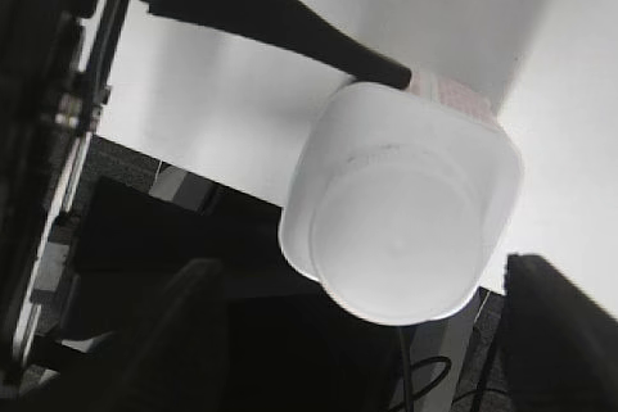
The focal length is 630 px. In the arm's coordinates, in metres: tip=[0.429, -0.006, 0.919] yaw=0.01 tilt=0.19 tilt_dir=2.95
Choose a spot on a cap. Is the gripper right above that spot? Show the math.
Cap: at (400, 226)
Where the gripper would land: (381, 249)
Gap right in the image: about 0.003 m
Gap up in the image: about 0.005 m
Image right, in the arm's axes = (cos(yaw), sin(yaw)) = (cos(0.01), sin(0.01)) = (1.000, 0.010)
Image up, in the arm's axes = (-sin(yaw), cos(yaw)) = (-0.010, 1.000)
Move = gap right * image right + gap up * image up = 0.003 * (1.000, 0.010) + 0.005 * (-0.010, 1.000) = (0.003, 0.005) m
New position = tip + move = (0.429, -0.006) + (0.003, 0.005) = (0.432, -0.001) m
Length of the move = sqrt(0.003^2 + 0.005^2) = 0.006 m
Lined up (within 0.02 m)? 0.006 < 0.02, so yes
